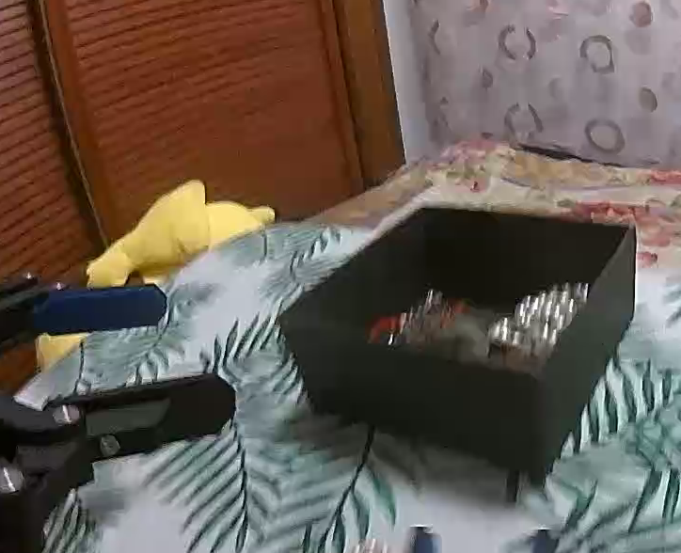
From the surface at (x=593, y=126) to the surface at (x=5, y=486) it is 221.4 cm.
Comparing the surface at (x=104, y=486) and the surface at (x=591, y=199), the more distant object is the surface at (x=591, y=199).
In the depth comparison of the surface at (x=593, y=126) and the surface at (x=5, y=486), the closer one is the surface at (x=5, y=486).
